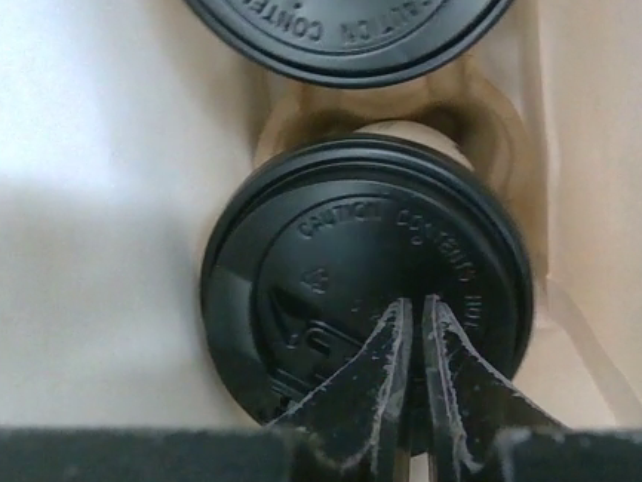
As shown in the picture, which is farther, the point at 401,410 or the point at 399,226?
the point at 399,226

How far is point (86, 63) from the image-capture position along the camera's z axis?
20.7 cm

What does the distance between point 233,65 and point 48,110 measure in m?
0.058

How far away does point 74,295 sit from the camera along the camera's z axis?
0.228 meters

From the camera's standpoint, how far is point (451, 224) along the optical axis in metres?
0.137

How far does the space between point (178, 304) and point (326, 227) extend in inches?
4.02

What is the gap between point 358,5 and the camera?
5.17 inches

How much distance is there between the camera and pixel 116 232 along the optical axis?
0.224 m

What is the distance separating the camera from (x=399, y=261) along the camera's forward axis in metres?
0.142

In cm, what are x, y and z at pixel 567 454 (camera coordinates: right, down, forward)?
(1.3, 1.1, 3.2)

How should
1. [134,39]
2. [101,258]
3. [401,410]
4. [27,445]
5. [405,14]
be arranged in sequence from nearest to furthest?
[27,445] < [401,410] < [405,14] < [134,39] < [101,258]

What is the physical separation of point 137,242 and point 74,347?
0.042 m

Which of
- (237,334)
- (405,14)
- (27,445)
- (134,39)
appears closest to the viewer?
(27,445)

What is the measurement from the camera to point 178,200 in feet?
0.729

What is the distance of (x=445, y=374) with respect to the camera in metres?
0.097

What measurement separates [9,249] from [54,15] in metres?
0.076

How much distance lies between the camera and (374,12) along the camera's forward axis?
13.1 centimetres

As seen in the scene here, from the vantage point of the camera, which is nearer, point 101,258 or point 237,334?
point 237,334

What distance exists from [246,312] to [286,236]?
2.1cm

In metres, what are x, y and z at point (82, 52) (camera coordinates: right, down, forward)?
(-0.070, -0.056, 0.206)

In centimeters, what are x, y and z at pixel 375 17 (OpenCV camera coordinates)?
(1.2, -4.6, 13.1)

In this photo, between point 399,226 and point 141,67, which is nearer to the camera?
point 399,226

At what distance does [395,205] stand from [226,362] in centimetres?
5.6
